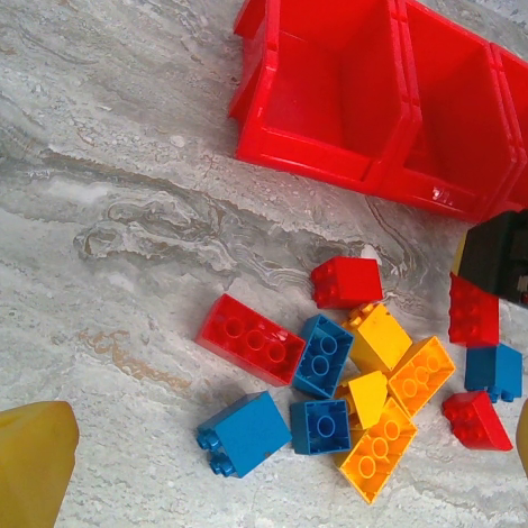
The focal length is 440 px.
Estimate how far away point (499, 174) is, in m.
0.388
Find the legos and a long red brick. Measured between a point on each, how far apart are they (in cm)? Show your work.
Legos: pixel (369, 399), depth ≈ 29.2 cm
Long red brick: pixel (251, 339), depth ≈ 28.0 cm
Gap across the image ≈ 8.8 cm
Depth gap = 29.2 − 28.0 = 1.2 cm
Distance = √(gap across the image² + depth gap²) = √(8.8² + 1.2²) = 8.9 cm
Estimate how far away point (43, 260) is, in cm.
25.6
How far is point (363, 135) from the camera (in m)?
0.371
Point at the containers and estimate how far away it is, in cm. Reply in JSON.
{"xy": [373, 174], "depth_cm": 34.9}
